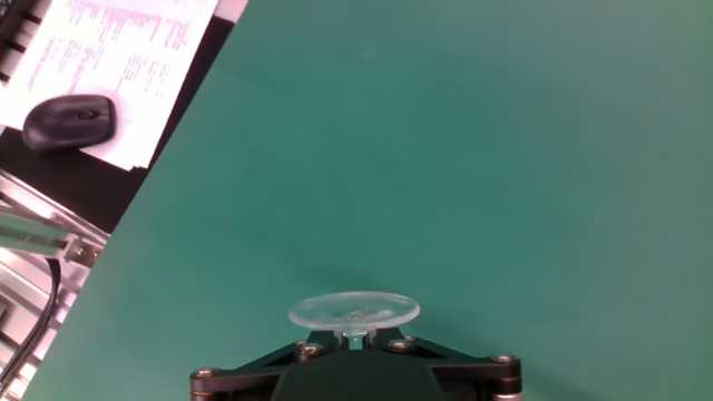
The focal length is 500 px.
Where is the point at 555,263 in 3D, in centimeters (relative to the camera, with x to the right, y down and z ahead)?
(16.6, 4.7, 43.0)

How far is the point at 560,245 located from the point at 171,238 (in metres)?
0.369

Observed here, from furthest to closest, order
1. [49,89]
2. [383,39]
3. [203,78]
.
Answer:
[49,89], [203,78], [383,39]

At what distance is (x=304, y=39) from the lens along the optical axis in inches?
20.86

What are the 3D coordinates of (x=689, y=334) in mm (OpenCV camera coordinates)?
(260, 101, 399)

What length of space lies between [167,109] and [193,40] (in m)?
0.085

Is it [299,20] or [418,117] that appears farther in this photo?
[299,20]

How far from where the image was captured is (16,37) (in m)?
0.621

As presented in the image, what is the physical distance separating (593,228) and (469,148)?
0.127m

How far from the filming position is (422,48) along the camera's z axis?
0.500 meters

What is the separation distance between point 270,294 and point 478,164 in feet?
0.750

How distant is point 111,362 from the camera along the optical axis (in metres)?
0.487

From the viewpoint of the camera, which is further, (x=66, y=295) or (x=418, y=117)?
(x=66, y=295)

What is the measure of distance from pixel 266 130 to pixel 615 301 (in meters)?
0.356

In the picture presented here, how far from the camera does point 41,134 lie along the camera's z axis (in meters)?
0.535

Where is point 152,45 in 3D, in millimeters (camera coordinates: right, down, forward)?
(-236, -184, 571)

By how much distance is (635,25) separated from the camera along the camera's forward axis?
46.3cm

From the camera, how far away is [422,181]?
46.9 cm

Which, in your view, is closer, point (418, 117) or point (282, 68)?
point (418, 117)

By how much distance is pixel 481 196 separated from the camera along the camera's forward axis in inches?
17.92

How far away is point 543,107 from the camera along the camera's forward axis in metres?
0.463

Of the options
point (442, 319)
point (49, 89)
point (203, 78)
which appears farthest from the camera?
point (49, 89)

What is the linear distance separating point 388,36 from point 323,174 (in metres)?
0.156
